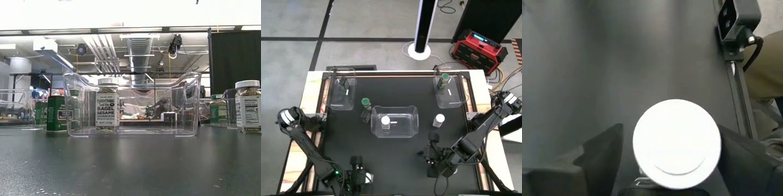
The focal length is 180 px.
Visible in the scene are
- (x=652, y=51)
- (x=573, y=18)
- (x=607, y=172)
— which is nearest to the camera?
(x=607, y=172)

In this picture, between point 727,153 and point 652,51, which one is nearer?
point 727,153

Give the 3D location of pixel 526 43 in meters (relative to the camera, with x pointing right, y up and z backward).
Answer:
(-0.178, 0.077, -0.246)

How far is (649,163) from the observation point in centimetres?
8.3

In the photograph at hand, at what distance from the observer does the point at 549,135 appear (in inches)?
7.87

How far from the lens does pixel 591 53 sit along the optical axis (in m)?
0.24

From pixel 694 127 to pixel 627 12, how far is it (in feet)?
0.76

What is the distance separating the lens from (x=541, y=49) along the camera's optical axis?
0.24 meters

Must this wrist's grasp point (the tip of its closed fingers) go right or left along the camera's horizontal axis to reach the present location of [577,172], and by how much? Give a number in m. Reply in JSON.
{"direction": "left", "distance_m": 0.032}

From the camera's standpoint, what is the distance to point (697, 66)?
0.735 feet

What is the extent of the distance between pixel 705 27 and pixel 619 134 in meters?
0.21

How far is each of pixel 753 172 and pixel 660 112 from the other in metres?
0.05

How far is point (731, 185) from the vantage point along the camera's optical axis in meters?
0.08

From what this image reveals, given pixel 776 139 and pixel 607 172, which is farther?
pixel 776 139

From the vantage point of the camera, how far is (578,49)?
23.9 cm

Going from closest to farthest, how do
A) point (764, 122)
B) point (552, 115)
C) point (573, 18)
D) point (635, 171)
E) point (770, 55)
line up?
point (635, 171) → point (552, 115) → point (573, 18) → point (770, 55) → point (764, 122)

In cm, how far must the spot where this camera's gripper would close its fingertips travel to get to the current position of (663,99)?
10.3

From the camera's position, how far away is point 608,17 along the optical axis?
0.843 feet

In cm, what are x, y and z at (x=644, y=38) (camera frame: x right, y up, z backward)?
(-1.1, 8.2, -24.2)

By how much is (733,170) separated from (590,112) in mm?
170

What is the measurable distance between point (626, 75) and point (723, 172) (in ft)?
0.54

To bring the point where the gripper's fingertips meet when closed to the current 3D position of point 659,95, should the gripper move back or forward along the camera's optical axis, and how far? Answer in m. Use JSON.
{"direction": "forward", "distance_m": 0.103}

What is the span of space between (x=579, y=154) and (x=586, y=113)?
15.0 centimetres

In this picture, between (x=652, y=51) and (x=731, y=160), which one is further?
(x=652, y=51)

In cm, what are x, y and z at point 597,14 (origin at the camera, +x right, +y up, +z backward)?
(-8.2, 12.5, -26.0)

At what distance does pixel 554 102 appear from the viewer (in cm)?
21.4

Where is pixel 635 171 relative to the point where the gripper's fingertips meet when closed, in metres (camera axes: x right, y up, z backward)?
(-0.027, -0.057, -0.075)
